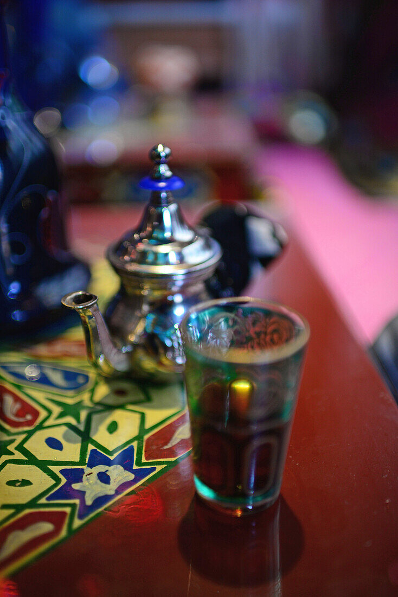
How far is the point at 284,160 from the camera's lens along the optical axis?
316 centimetres

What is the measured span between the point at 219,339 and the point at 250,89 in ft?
11.9

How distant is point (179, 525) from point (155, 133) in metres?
1.85

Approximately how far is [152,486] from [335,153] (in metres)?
3.13

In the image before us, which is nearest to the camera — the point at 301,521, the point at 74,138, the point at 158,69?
the point at 301,521

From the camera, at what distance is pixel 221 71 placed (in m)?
3.60

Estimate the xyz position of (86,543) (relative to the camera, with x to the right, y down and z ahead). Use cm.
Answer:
(-7, 15, 31)

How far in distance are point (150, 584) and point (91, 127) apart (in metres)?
2.03

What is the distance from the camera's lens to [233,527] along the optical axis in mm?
327

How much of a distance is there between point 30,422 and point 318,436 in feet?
0.77

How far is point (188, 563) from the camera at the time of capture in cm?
30

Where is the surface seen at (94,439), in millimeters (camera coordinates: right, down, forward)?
(-83, 111, 405)

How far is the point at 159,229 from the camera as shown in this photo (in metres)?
0.44

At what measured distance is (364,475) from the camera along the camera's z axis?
1.20 ft

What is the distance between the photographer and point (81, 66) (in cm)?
276

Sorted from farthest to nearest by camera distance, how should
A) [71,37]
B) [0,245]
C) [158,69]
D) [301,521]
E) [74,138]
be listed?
[71,37]
[158,69]
[74,138]
[0,245]
[301,521]

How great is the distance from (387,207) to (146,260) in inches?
82.5

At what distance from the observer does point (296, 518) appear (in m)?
0.33

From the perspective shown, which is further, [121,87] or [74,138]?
[121,87]

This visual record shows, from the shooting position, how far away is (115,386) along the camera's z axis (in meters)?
0.47

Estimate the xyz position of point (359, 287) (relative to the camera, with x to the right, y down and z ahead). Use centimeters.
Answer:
(50, -3, 162)

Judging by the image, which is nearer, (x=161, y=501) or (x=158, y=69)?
(x=161, y=501)

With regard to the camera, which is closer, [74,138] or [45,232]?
[45,232]
